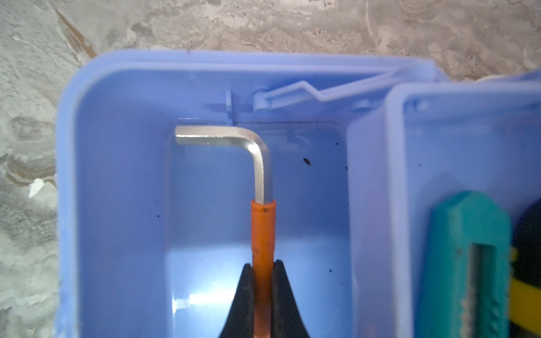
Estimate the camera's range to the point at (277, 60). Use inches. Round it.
3 inches

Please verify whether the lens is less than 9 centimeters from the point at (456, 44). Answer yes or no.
no

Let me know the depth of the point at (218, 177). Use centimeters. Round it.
13 centimeters

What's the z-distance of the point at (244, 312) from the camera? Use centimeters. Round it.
6 centimeters

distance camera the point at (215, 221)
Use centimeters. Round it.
13 centimeters

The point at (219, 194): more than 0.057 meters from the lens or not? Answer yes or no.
yes

